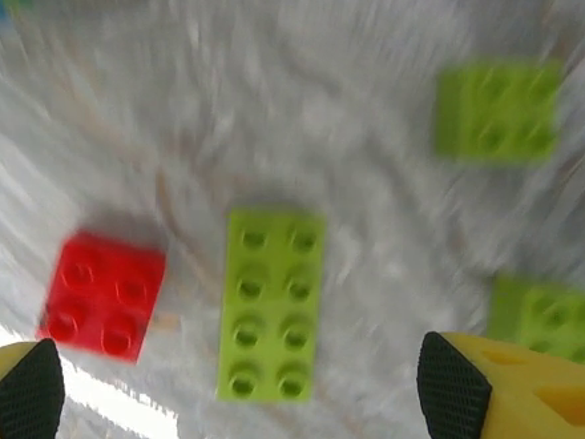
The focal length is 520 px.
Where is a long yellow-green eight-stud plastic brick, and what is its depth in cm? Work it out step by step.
Position in the image: (271, 306)
Edges: (264, 402), (277, 208)
Apparent size = sqrt((277 - 264)^2 + (402 - 208)^2) = 194 px
Actual size ≈ 6.4 cm
Distance from the camera = focal length * actual size / apparent size = 520 * 6.4 / 194 = 17.2 cm
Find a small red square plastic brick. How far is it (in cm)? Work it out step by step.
Position in the image: (103, 295)
Edges: (87, 351), (118, 239)
Apparent size = sqrt((118 - 87)^2 + (351 - 239)^2) = 116 px
Actual size ≈ 3.5 cm
Distance from the camera = focal length * actual size / apparent size = 520 * 3.5 / 116 = 15.7 cm
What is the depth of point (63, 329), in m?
0.153
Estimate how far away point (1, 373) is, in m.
0.077
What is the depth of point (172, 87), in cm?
17.2
